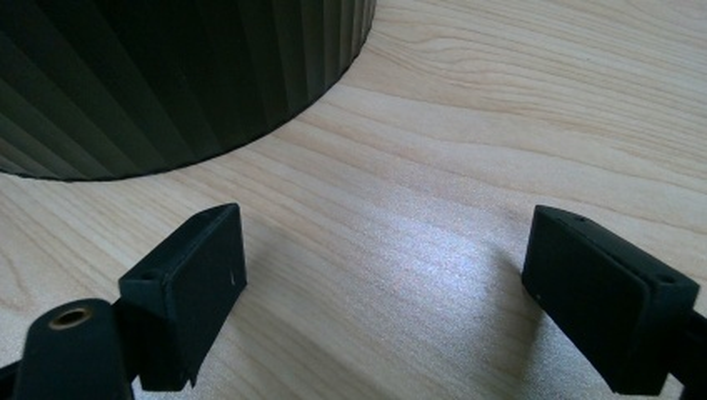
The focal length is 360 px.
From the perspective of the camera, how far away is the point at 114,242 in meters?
0.106

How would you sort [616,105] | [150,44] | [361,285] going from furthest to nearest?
[616,105], [361,285], [150,44]

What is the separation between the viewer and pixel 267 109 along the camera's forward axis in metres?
0.114

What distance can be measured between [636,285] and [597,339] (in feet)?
0.048

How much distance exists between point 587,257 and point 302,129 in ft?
0.301

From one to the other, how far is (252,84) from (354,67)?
0.062m

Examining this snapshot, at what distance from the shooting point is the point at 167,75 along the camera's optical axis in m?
0.075

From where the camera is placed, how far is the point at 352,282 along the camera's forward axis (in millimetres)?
101

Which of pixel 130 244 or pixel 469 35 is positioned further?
pixel 469 35

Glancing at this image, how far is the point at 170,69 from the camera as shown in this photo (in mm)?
74

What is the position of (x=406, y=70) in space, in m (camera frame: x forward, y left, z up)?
(0.141, -0.021, 0.050)

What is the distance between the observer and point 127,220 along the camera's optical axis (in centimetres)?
10.9

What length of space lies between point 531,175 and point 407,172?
0.040m

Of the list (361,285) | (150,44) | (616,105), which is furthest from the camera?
(616,105)

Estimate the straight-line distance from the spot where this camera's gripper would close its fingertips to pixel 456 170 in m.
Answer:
0.030

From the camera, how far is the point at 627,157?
0.122 m

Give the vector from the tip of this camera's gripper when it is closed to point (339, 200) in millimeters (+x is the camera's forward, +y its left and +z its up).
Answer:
(1, 13, 6)

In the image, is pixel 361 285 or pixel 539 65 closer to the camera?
pixel 361 285

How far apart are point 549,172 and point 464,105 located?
37 millimetres

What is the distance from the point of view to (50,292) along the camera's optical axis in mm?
99

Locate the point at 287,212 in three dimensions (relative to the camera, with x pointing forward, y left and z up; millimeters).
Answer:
(111, 20, -4)

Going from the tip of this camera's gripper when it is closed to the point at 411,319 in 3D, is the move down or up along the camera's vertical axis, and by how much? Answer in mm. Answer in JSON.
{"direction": "down", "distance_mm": 25}

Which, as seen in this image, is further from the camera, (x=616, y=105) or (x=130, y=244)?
(x=616, y=105)

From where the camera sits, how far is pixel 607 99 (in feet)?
0.442

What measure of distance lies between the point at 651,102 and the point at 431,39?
86 millimetres

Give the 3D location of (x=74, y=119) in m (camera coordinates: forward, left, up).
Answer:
(0.078, 0.060, 0.018)

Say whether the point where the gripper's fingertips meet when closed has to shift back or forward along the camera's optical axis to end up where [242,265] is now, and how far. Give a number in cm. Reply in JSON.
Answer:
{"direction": "back", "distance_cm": 1.7}
